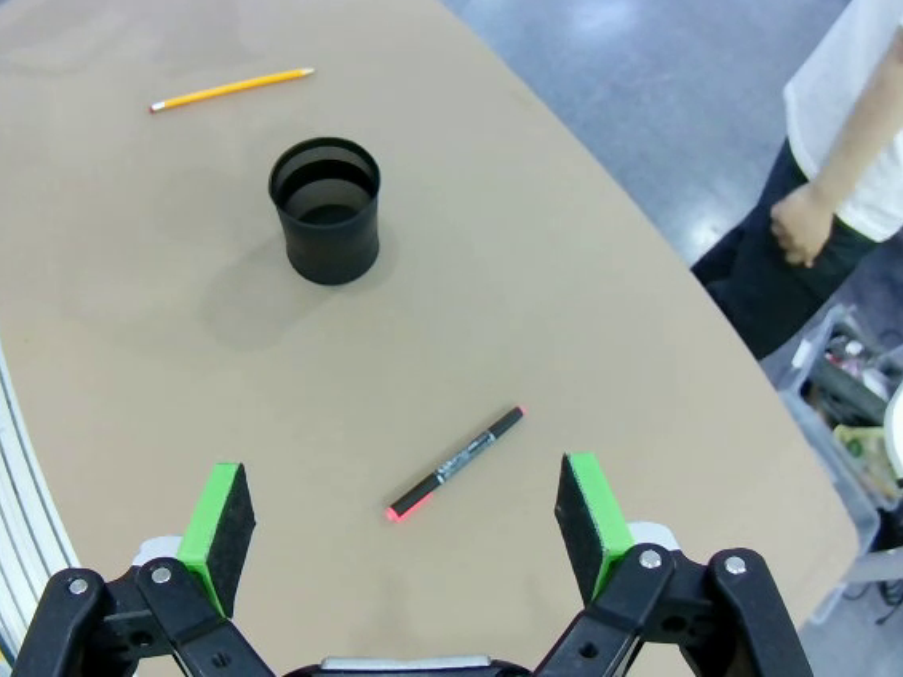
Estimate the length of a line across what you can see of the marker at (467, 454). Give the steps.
Actual size ~ 13.2 cm
Edge pixels: (388, 517), (521, 412)
Size in the image = sqrt((521 - 388)**2 + (517 - 412)**2) = 169 px
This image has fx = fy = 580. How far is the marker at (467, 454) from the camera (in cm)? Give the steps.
Distance = focal length * actual size / size in the image = 580 * 13.2 / 169 = 45.3 cm
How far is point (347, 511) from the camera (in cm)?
42.1
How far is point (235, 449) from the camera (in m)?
0.436
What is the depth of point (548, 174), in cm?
54.5
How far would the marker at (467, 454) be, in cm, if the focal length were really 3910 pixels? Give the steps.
Distance = focal length * actual size / size in the image = 3910 * 13.2 / 169 = 305.4 cm
